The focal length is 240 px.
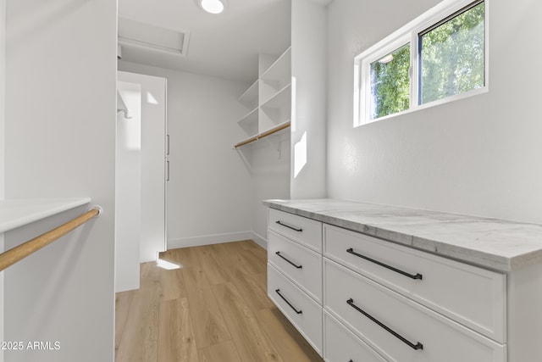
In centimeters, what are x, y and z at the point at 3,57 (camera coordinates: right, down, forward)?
(-96, -44, 87)

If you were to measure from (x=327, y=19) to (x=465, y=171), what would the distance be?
5.82 ft

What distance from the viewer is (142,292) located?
2.04m

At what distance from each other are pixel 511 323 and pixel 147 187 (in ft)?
9.92

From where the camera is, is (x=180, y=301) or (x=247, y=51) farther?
(x=247, y=51)

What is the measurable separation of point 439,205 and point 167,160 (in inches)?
121

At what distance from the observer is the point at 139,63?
3176 millimetres

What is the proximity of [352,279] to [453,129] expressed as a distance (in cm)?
91

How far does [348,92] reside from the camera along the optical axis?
1.92 meters

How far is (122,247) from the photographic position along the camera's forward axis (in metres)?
2.04

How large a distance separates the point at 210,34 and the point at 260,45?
0.57 m

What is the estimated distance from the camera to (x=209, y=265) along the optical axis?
267 centimetres

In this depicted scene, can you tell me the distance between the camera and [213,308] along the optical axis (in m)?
1.81

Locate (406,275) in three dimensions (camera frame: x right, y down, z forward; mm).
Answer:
(434, 300, 772)

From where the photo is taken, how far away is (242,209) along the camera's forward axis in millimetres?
3730

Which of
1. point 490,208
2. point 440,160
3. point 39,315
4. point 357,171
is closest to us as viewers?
point 39,315

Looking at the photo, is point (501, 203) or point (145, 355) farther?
point (145, 355)

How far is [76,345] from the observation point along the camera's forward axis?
36.6 inches

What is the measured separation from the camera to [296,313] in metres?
1.42

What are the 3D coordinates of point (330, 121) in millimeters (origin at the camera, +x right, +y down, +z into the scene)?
(522, -519, 2113)

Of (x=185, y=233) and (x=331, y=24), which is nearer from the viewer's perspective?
(x=331, y=24)

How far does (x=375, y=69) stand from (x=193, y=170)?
2605 millimetres

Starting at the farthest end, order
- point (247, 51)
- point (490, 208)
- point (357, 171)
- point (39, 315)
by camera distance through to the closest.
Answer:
1. point (247, 51)
2. point (357, 171)
3. point (490, 208)
4. point (39, 315)
